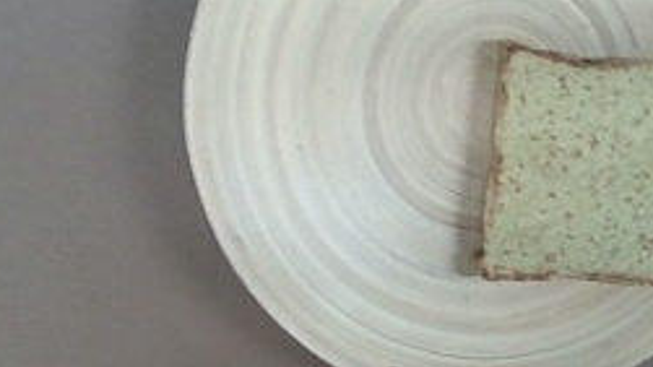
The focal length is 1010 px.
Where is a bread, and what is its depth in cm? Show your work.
Location: (636, 173)
Opposite edges: (624, 283), (647, 63)
Size in the image = sqrt((647 - 624)^2 + (283 - 63)^2) = 221 px
True size: about 10.9 cm
Depth = focal length * true size / size in the image = 1010 * 10.9 / 221 = 49.8 cm
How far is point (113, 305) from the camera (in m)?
0.51
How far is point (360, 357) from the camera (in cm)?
51.8
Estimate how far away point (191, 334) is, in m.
0.53
